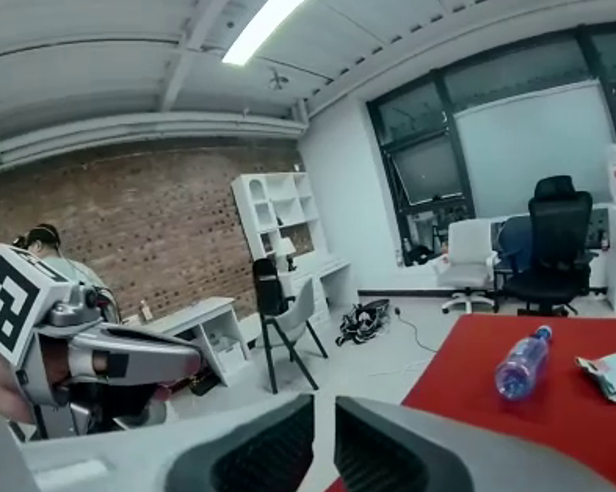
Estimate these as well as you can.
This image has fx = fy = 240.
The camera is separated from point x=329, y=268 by 107.4 inches.
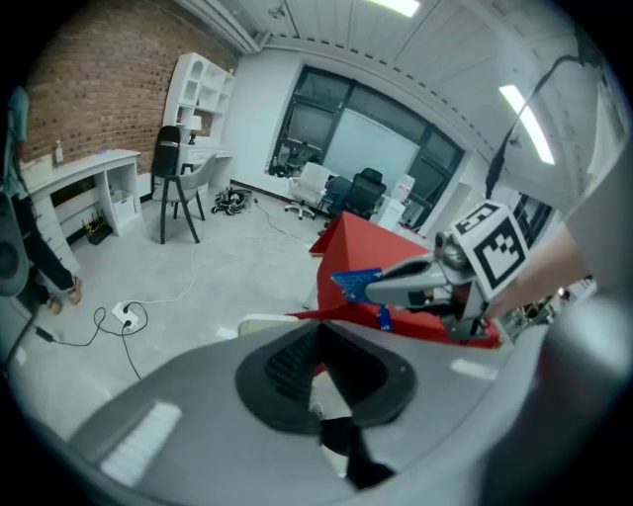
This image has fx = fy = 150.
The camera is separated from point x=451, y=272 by 5.1 inches.
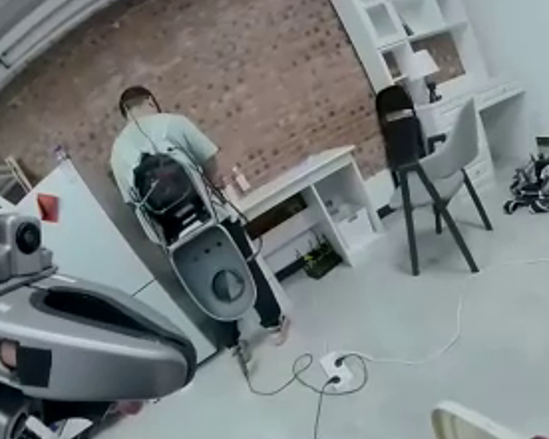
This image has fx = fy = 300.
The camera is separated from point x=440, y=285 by 53.4 inches.
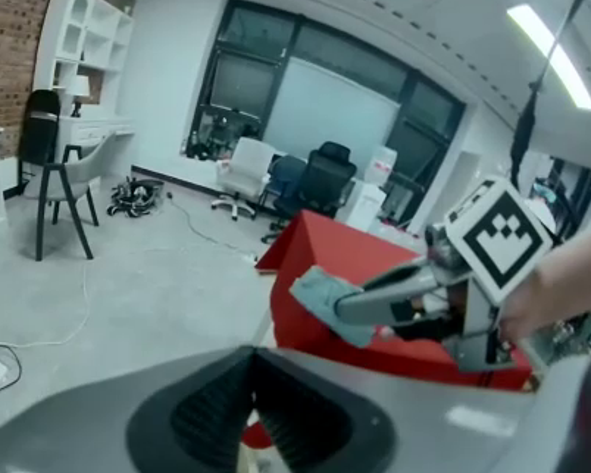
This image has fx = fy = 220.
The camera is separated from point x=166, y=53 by 72.6 inches.
